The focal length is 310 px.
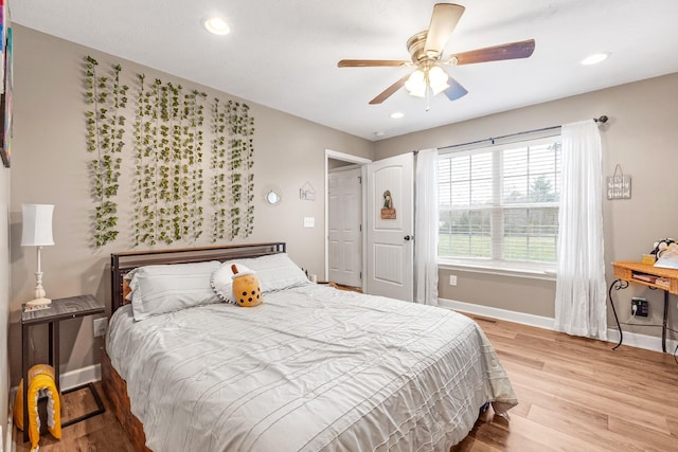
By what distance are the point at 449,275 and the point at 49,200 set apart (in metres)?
4.17

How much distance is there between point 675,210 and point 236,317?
3.84 meters

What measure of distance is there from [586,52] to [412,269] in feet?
9.43

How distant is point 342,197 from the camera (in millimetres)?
5570

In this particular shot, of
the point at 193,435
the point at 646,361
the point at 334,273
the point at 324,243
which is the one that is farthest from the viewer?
the point at 334,273

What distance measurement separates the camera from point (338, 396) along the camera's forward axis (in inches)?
43.8

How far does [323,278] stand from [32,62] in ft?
10.8

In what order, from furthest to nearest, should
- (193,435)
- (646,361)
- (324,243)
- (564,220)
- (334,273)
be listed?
(334,273)
(324,243)
(564,220)
(646,361)
(193,435)

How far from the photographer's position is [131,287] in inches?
83.9

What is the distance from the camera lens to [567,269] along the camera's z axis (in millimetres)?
3225

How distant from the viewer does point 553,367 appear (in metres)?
2.56

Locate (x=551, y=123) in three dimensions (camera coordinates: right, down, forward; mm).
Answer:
(2338, -1131, 3381)

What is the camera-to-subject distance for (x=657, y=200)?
285cm

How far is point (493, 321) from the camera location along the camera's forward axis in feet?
12.2

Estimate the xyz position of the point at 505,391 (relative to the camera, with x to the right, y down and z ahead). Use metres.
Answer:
(0.99, 0.98, 1.82)

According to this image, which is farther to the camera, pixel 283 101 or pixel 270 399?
pixel 283 101

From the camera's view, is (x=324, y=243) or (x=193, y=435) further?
(x=324, y=243)

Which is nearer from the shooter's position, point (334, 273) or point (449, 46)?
point (449, 46)

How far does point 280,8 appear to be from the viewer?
1.89 metres

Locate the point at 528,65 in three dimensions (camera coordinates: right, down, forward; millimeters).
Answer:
(1589, -1354, 2582)

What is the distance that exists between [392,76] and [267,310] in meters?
2.24

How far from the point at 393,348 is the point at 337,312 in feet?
2.09

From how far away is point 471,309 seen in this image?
400 centimetres
